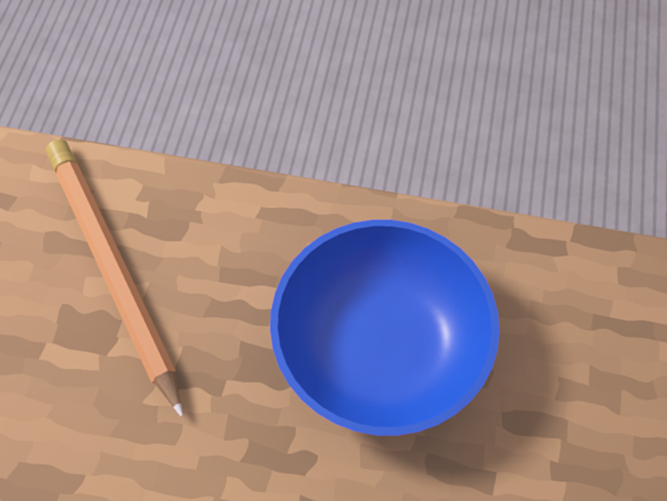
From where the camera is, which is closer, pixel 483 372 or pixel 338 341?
pixel 483 372

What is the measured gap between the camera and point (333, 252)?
327mm

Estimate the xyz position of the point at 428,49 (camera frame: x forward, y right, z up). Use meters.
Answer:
(1.552, 0.189, 0.398)

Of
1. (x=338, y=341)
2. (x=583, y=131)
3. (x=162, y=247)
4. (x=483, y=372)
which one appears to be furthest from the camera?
(x=583, y=131)

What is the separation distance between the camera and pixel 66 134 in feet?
4.819

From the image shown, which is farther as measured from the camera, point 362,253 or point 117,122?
point 117,122

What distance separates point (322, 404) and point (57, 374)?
113 mm

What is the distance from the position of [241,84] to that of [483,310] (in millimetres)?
1275

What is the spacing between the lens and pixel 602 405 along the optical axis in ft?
1.043

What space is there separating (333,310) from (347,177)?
3.626 feet

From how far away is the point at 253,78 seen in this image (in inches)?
59.97

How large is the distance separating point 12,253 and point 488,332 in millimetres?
210

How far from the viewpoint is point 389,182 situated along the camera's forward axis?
1420mm

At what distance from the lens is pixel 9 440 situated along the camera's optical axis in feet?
1.027

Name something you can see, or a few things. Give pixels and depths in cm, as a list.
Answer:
- bowl (384,327): 32.9 cm

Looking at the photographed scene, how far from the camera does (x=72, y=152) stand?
372 mm

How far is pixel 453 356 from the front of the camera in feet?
1.046

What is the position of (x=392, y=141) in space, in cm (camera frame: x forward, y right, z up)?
(145.8, 11.0, 20.3)
